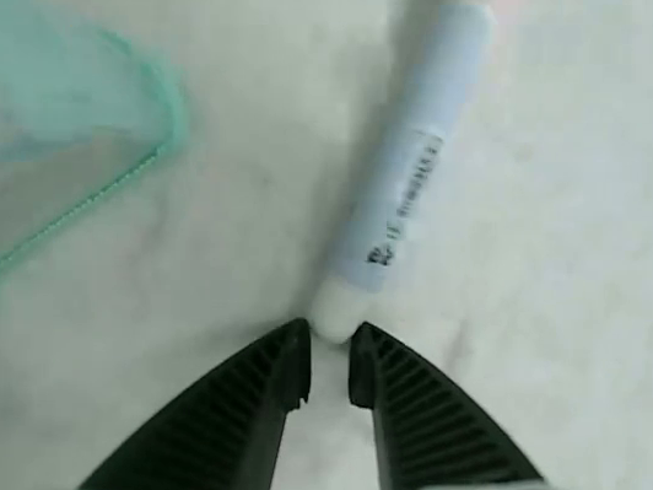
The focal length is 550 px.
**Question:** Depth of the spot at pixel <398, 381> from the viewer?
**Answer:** It's 111 mm away.

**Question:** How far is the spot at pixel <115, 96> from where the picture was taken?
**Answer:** That's 138 mm.

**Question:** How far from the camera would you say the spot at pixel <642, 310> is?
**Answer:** Somewhere near 162 mm.

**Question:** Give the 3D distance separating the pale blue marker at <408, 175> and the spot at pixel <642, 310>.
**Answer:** I get 86 mm.

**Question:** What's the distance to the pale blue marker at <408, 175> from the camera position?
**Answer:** It's 137 mm away.

